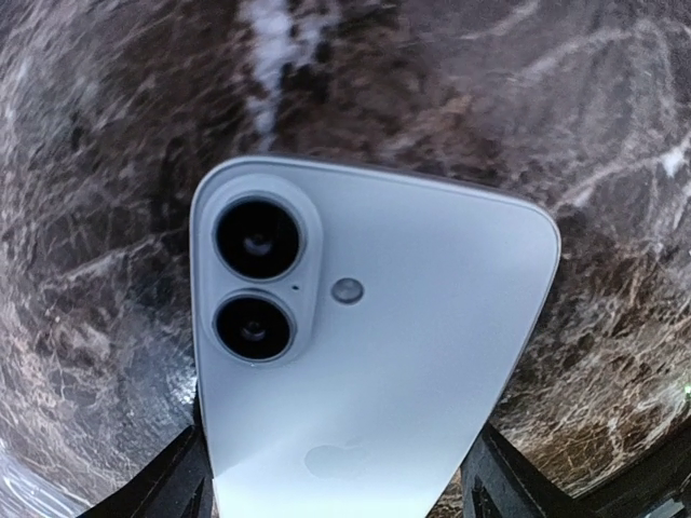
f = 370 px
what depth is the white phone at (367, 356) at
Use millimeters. About 73 mm
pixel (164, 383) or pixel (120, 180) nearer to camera Pixel (120, 180)
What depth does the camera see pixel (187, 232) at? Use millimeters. About 70 mm
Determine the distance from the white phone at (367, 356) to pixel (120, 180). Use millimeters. About 62 mm
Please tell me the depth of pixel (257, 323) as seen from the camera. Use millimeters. About 69 mm
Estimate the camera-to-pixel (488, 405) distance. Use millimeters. About 81 mm
